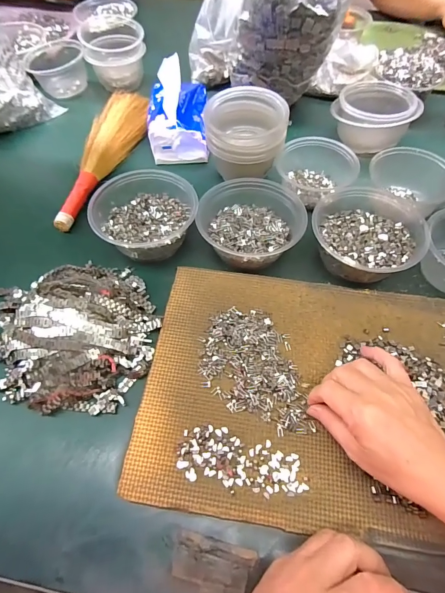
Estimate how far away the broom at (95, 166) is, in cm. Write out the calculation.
Edges: (143, 96), (53, 223)
Actual size: about 25.0 cm
Apparent size = sqrt((143 - 53)^2 + (223 - 96)^2) = 156 px
Focal length: about 340 px
Distance from the camera = focal length * actual size / apparent size = 340 * 25.0 / 156 = 54.5 cm
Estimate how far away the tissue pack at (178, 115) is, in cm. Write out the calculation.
Edges: (174, 53), (179, 164)
Actual size: about 18.2 cm
Apparent size = sqrt((179 - 174)^2 + (164 - 53)^2) = 111 px
Distance from the camera = focal length * actual size / apparent size = 340 * 18.2 / 111 = 55.7 cm
